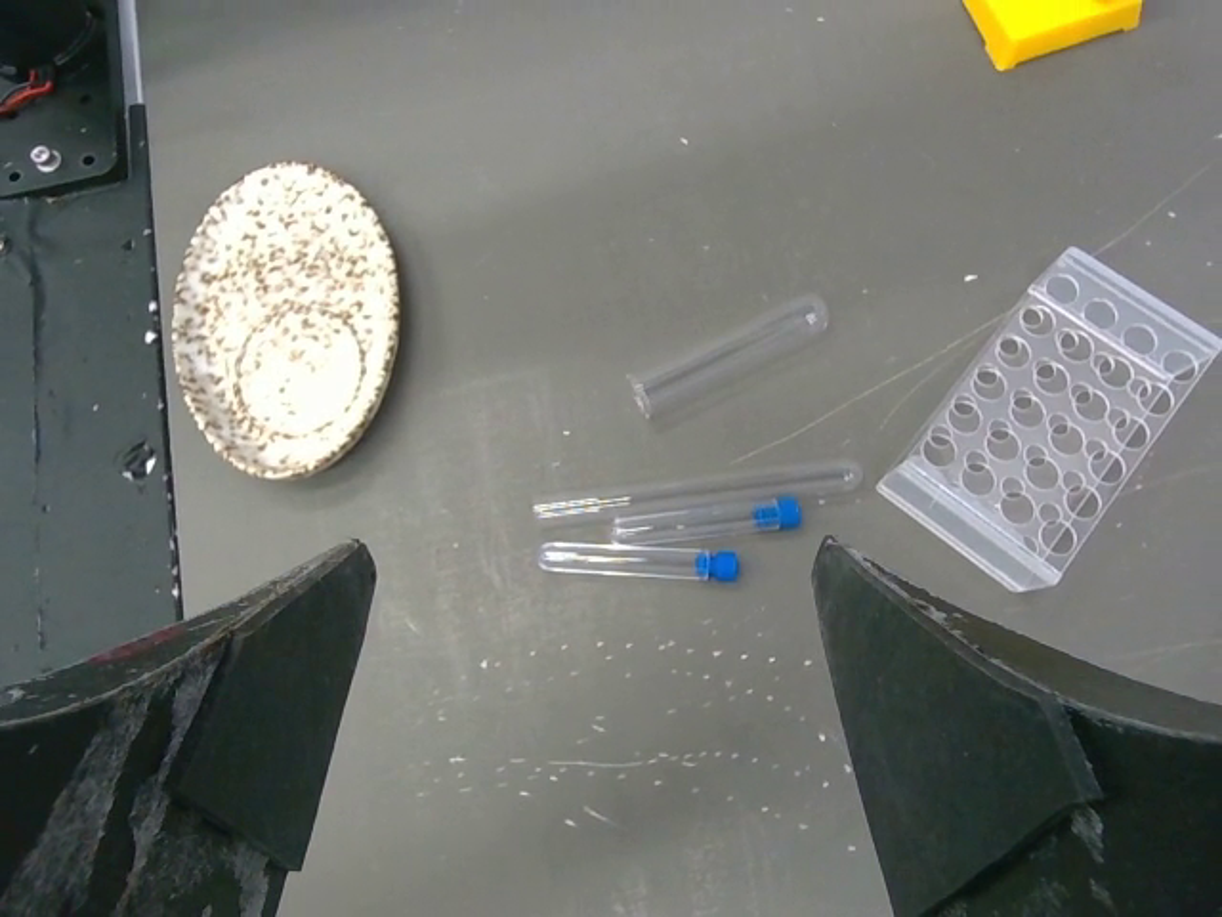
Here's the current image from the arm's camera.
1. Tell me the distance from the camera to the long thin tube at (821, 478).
about 13.5 inches
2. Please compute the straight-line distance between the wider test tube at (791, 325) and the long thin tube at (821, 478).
about 3.0 inches
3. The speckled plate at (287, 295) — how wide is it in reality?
about 4.5 inches
